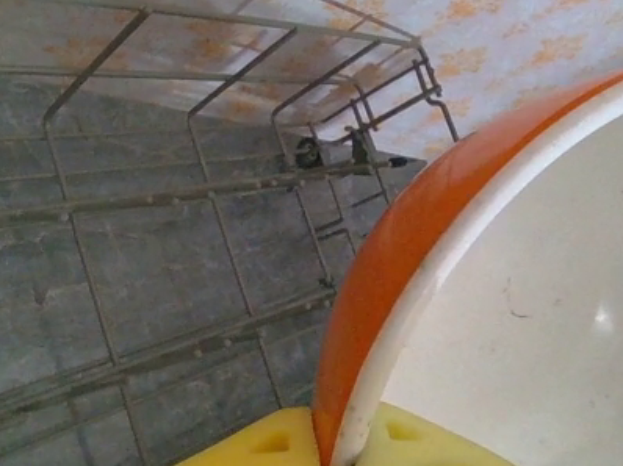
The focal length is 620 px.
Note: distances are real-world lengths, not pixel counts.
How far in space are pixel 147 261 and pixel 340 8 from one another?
227mm

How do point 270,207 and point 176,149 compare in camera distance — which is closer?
point 176,149

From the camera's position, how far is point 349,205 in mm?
624

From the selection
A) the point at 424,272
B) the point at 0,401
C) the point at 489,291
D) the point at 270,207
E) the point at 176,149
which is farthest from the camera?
the point at 270,207

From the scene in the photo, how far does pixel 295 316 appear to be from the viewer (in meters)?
0.525

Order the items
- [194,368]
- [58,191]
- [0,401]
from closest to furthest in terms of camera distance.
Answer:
[0,401] < [58,191] < [194,368]

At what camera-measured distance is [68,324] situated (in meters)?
0.394

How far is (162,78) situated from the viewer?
459 millimetres

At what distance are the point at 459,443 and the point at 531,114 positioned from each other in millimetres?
43

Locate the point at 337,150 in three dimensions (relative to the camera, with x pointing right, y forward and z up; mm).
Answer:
(25, 582, 78)

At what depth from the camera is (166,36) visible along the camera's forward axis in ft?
1.378

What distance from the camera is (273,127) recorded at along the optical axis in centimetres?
55.6

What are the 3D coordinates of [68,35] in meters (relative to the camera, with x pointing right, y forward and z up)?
(-0.157, 0.398, 0.128)

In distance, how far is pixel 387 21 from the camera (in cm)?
45.6

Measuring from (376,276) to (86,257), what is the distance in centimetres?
36.9

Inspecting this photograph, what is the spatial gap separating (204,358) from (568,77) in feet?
1.485

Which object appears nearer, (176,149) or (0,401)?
(0,401)

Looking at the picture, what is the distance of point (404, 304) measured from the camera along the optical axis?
0.071 meters

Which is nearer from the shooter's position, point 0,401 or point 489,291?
point 489,291

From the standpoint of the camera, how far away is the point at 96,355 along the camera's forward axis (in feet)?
1.315

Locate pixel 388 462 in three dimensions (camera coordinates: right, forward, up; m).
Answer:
(0.009, 0.073, -0.027)

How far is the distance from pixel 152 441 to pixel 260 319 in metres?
0.127

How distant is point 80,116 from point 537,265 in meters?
0.393
